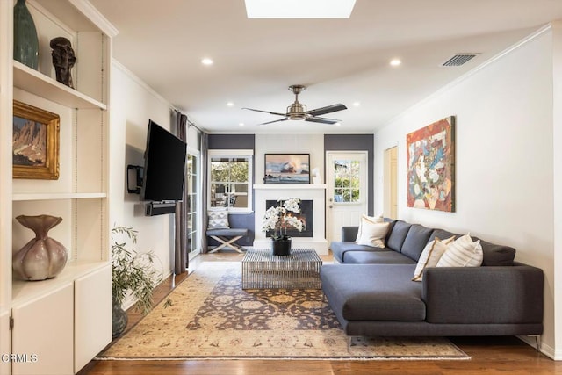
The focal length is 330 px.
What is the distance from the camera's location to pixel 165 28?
2482mm

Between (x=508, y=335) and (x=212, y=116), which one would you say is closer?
(x=508, y=335)

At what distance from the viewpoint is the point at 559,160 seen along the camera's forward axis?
243 centimetres

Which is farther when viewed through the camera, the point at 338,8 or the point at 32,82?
the point at 338,8

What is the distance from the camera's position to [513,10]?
7.36 feet

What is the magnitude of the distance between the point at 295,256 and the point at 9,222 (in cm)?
324

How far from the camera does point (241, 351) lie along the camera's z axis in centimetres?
254

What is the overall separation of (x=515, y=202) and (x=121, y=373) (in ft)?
10.8

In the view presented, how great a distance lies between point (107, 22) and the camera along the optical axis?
93.2 inches

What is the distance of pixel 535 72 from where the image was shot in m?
2.60

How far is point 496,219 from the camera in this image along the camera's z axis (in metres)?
3.04

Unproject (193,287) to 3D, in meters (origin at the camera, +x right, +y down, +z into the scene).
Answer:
(-1.10, 1.27, 4.21)

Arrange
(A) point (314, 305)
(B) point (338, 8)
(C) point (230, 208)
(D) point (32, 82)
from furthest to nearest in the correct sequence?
1. (C) point (230, 208)
2. (A) point (314, 305)
3. (B) point (338, 8)
4. (D) point (32, 82)

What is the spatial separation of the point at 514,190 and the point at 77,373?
360 centimetres

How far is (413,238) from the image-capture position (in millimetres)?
4023

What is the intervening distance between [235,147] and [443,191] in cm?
425

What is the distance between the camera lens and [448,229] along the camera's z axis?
390cm

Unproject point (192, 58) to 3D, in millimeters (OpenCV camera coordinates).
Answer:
(-811, -1186, 3059)

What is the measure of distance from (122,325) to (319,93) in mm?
3268

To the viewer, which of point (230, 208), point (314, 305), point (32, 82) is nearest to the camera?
point (32, 82)

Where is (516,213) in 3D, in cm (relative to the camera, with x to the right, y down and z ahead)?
(197, 22, 278)

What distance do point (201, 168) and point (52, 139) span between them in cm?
436

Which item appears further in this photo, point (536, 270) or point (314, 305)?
point (314, 305)
